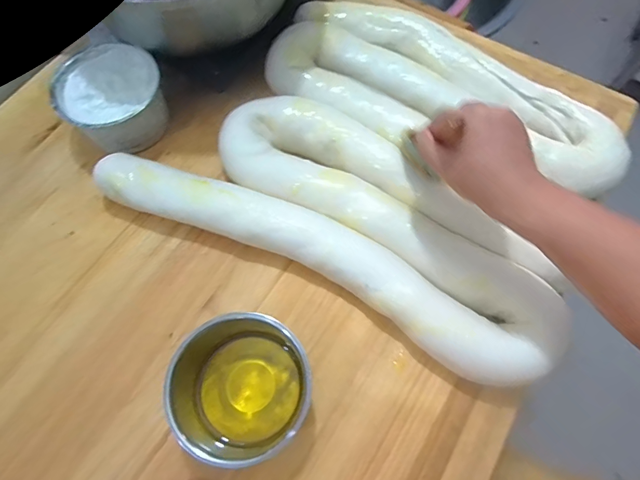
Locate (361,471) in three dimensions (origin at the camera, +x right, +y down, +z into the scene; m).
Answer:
(0.043, 0.238, 0.409)

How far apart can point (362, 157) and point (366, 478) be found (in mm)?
357

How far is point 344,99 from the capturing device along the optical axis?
20.93 inches

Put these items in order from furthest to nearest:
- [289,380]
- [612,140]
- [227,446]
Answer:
1. [612,140]
2. [289,380]
3. [227,446]

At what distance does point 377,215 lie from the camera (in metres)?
0.465

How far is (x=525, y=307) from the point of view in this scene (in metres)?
0.418

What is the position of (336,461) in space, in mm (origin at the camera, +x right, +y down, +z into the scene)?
(17, 229, 412)

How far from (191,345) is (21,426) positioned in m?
0.177

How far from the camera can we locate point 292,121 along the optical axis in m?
0.502

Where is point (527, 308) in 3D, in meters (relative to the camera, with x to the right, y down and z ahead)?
(0.217, 0.072, 0.418)

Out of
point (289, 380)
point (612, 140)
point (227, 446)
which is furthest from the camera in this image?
point (612, 140)

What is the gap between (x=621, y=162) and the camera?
1.564 ft

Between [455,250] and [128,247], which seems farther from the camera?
[128,247]

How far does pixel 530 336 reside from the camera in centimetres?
40.9

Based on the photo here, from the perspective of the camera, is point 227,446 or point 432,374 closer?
point 227,446

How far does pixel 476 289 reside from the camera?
17.18 inches

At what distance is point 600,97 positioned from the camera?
0.578 meters

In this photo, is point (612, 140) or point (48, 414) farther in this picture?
point (612, 140)

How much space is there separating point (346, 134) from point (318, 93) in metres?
0.079

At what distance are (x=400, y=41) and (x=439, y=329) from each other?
40.4cm

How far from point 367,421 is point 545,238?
260 millimetres

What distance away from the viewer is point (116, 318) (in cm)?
45.1

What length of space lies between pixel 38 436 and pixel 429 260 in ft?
1.466
